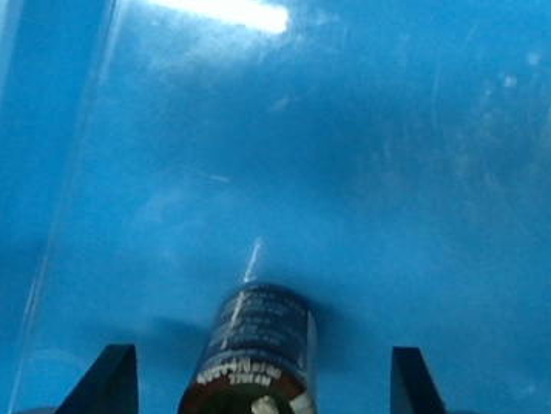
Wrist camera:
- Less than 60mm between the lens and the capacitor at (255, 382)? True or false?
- false
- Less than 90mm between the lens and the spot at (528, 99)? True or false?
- false
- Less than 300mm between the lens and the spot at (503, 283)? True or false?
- true
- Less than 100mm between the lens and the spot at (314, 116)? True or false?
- false
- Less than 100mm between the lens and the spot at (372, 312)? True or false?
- false
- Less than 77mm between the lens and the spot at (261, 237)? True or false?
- false
